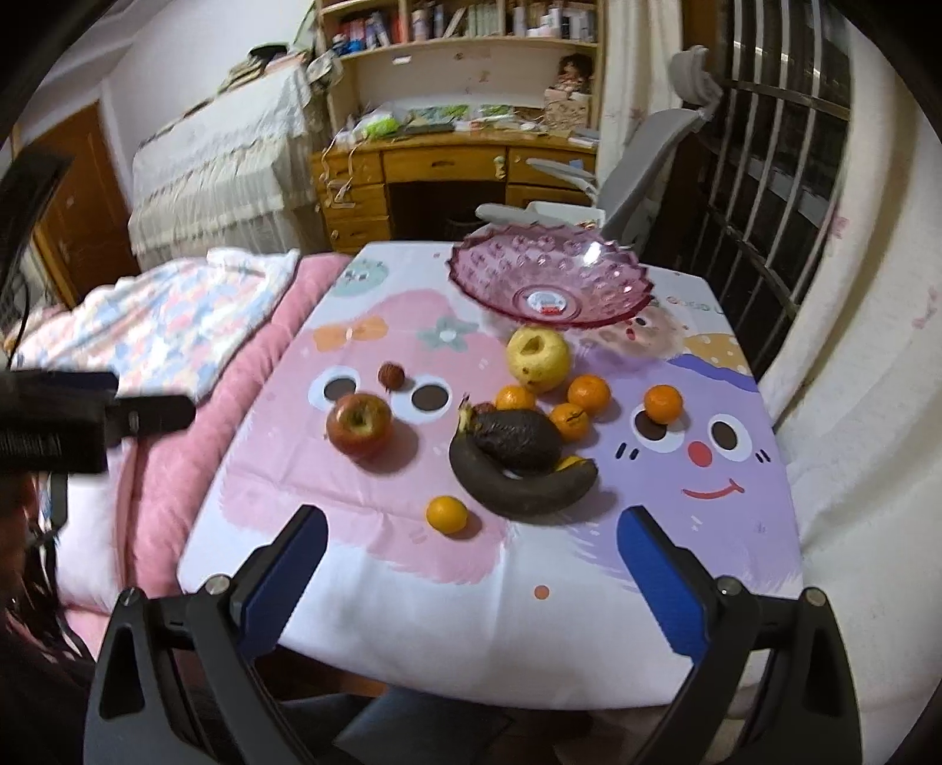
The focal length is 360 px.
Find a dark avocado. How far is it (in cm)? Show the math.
Location: (521, 439)
Edges: (474, 441), (562, 441)
Apparent size = 562 - 474 = 88 px
Physical size ≈ 7.7 cm
Distance from the camera = focal length × physical size / apparent size = 360 × 7.7 / 88 = 31.5 cm
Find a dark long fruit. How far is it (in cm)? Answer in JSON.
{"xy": [541, 495], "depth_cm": 28.1}
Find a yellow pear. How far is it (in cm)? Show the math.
Location: (537, 352)
Edges: (538, 327), (538, 393)
Apparent size = 393 - 327 = 66 px
Physical size ≈ 6.9 cm
Distance from the camera = focal length × physical size / apparent size = 360 × 6.9 / 66 = 37.6 cm
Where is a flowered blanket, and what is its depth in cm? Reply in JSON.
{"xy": [168, 328], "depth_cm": 73.7}
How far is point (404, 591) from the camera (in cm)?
26.8
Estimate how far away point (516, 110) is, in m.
1.29
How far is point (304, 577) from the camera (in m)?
0.10
